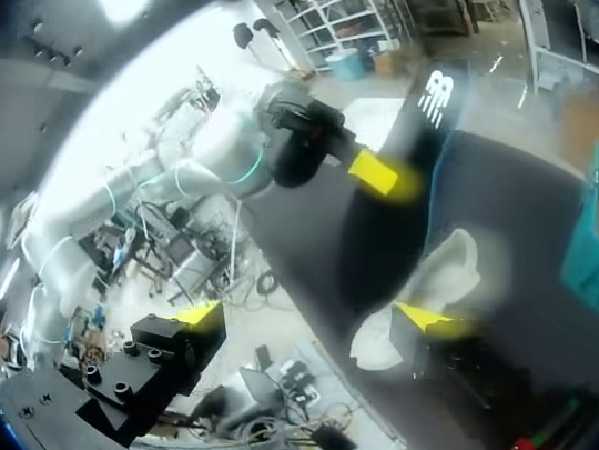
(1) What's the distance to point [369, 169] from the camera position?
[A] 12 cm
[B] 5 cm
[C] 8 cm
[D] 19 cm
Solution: D
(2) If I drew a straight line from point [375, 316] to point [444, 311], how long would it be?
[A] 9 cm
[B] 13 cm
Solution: B
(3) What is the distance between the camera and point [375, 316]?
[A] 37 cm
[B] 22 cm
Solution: A
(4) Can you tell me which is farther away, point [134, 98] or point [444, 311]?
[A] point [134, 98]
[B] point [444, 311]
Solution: A
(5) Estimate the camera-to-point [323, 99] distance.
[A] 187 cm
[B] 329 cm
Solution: B
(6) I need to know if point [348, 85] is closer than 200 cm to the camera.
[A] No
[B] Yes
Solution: A
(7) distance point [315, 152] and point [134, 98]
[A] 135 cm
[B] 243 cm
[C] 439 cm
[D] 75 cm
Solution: C
